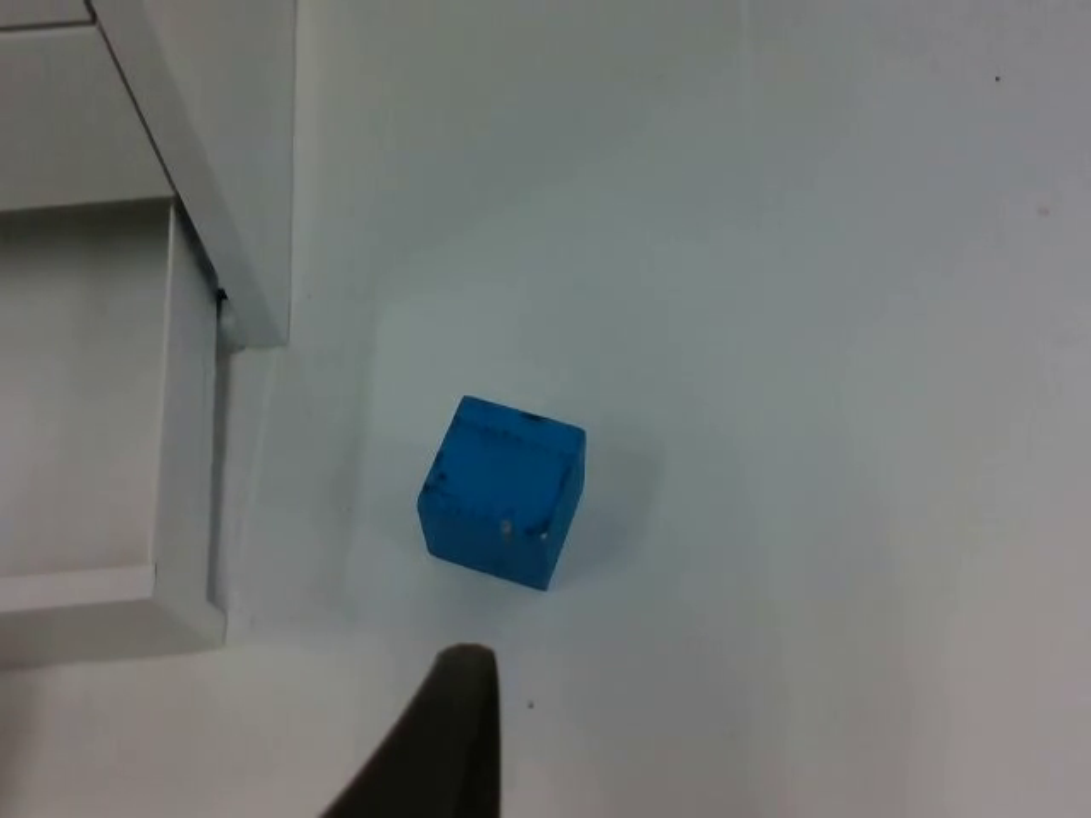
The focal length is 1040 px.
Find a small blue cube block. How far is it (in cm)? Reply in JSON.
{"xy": [502, 489], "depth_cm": 37.6}
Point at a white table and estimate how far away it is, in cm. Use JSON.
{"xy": [817, 341], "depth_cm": 47.0}
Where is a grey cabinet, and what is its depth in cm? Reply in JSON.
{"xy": [205, 154], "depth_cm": 36.7}
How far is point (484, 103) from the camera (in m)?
0.554
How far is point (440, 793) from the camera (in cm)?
8.2
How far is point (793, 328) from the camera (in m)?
0.474
